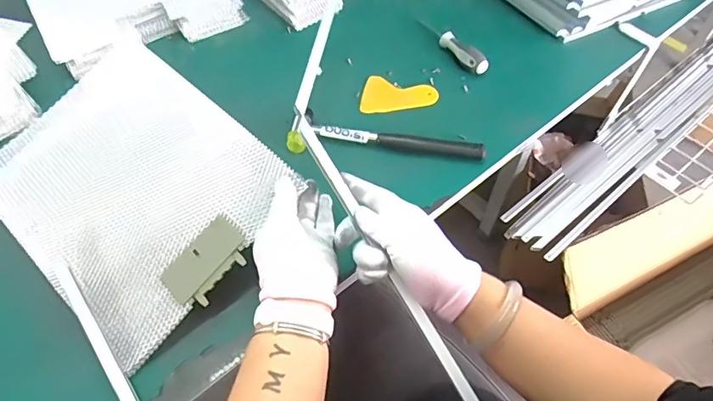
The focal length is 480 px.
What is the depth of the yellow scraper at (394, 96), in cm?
67.2
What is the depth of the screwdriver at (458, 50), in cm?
71.1
